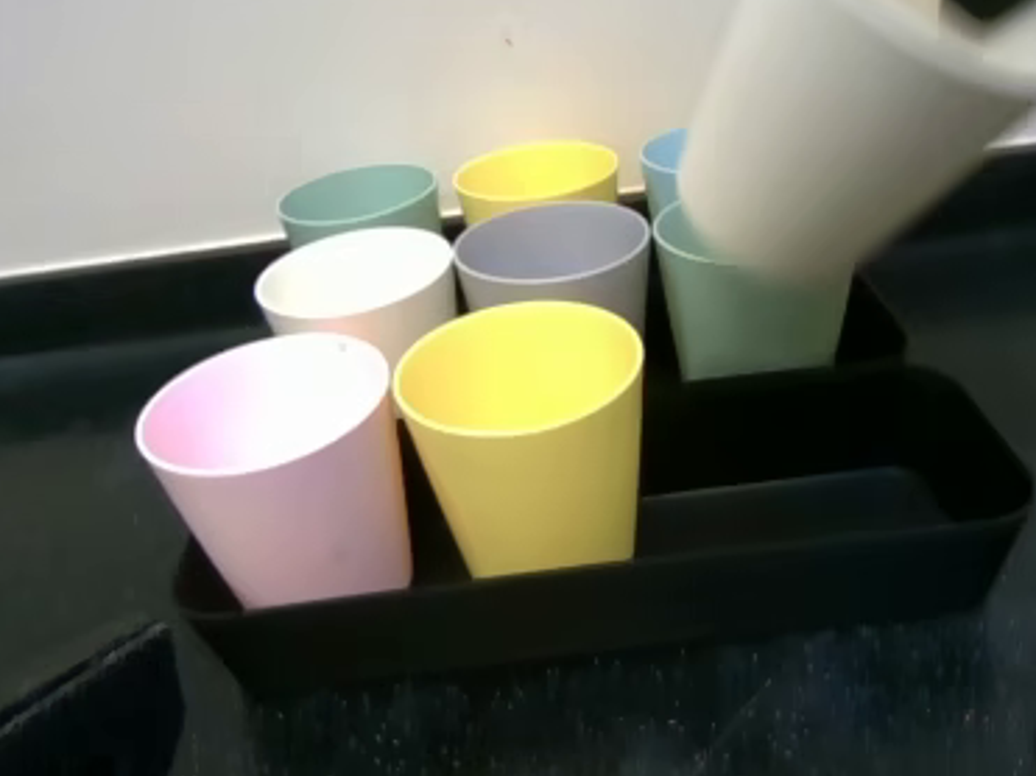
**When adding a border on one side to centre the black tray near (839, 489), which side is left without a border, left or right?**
Left.

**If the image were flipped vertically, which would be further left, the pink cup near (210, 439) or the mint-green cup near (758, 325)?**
The pink cup.

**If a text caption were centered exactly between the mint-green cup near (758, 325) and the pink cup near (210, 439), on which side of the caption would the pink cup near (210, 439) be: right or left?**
Left.

